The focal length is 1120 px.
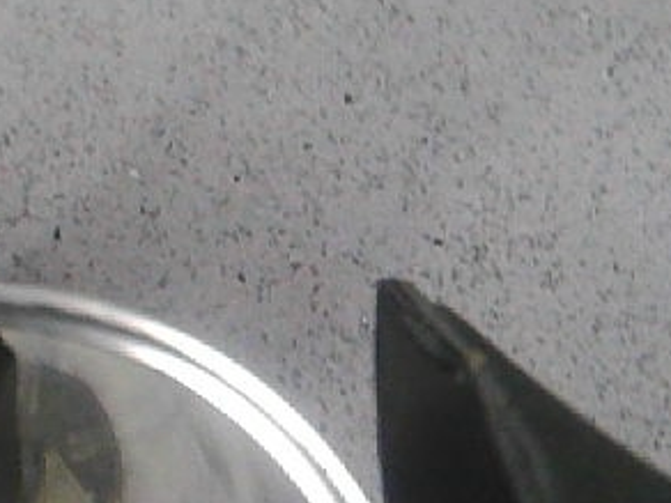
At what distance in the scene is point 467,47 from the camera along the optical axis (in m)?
0.361

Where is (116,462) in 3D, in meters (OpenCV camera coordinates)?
(-0.056, 0.054, 0.293)

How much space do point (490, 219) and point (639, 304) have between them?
49 millimetres

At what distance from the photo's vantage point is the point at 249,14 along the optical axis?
34.4 cm

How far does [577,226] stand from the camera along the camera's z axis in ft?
1.158

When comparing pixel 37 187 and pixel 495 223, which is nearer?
pixel 37 187

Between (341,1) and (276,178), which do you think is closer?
(276,178)

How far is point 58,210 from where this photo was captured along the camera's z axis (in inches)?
12.26

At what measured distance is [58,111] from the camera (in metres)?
0.319

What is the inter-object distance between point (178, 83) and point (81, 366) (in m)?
0.090

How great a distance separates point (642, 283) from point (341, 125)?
100 mm

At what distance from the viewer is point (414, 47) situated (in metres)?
0.356

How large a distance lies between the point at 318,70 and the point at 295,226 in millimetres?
52

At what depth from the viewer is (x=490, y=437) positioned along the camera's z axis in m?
0.096

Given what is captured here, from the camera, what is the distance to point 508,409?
0.323ft

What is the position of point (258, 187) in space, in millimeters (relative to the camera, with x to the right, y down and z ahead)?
(-22, -19, 329)

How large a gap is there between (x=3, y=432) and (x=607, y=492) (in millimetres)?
57

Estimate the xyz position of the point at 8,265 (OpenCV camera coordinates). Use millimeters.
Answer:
(-89, 4, 303)

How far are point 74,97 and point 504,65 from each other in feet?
0.448

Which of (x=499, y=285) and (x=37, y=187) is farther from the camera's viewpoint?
(x=499, y=285)

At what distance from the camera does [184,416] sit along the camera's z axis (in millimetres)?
300
